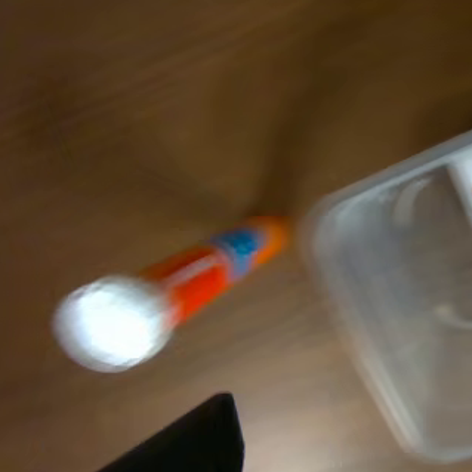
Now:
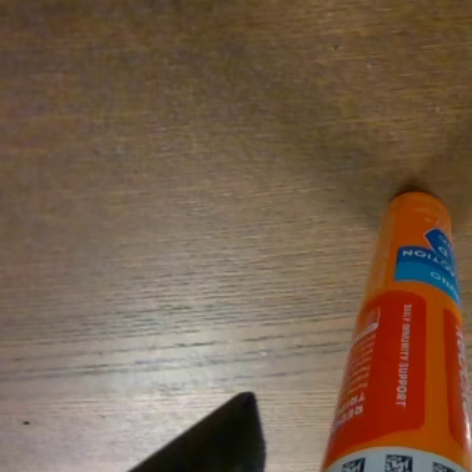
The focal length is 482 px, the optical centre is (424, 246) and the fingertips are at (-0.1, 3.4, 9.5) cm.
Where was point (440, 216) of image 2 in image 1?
[264, 218]
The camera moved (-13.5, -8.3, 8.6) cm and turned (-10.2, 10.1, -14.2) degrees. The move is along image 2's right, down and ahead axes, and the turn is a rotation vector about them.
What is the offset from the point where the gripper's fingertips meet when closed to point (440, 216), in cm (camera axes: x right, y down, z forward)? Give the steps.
Match in image 1: (264, 218)
Lens distortion: small
With the camera's turn undone = (264, 218) rotated by (10.2, -10.1, 14.2) degrees = (180, 70)
Parallax in x = 180 - 440 = -260 px
Pixels from centre = 180 - 424 = -244 px
Depth = (focal length × move right - pixels from centre × move ahead) / parallax = (482 × (-13.5) - (-244) × 8.6) / (-260) = (-6507 - (-2098.4)) / (-260) = -4408.6 / (-260) = 17.0 cm
Right of the camera = (x - centre x) × depth / focal length = (440 - 424) × 17.0 / 482 = 0.6 cm
Down from the camera = (y - centre y) × depth / focal length = (216 - 246) × 17.0 / 482 = -1.1 cm
From the fingertips = (right, down, depth) - fingertips = (0.6, -1.1, 17.0) - (-0.1, 3.4, 9.5) = (0.7, -4.5, 7.5) cm
Would the fingertips close on that exact spot? no
